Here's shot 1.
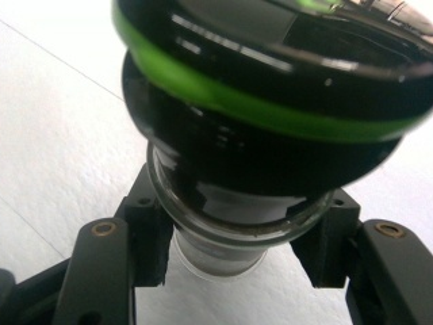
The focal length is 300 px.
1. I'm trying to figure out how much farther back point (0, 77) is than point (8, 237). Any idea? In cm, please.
5 centimetres
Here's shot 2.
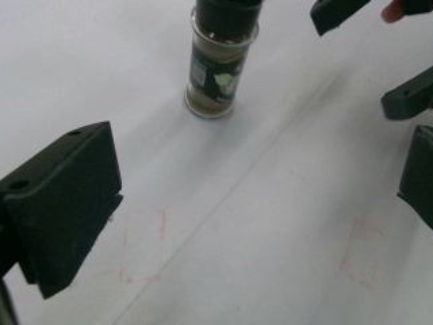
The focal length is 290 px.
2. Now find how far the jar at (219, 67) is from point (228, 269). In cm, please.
13 centimetres
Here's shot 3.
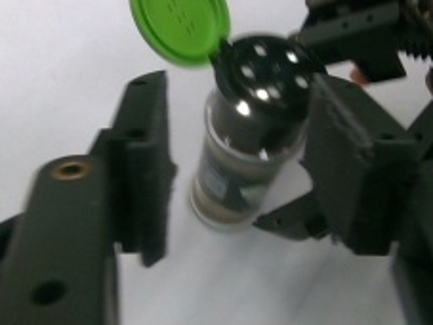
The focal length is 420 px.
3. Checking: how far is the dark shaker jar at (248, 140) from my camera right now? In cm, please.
15 centimetres
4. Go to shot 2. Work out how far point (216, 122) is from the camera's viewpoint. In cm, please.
24 centimetres
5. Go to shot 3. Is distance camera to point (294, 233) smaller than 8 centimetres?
no
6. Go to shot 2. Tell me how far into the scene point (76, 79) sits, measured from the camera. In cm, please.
24 centimetres
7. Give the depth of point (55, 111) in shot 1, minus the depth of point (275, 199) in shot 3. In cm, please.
-5 centimetres
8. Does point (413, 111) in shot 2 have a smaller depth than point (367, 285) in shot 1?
no
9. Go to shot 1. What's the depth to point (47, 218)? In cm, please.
16 centimetres
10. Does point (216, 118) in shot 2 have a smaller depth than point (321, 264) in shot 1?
no
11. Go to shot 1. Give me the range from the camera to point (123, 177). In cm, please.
17 centimetres
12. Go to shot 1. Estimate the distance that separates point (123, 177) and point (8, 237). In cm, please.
7 centimetres
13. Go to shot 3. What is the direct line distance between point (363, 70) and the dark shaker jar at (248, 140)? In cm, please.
7 centimetres
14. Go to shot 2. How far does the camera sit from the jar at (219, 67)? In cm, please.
19 centimetres
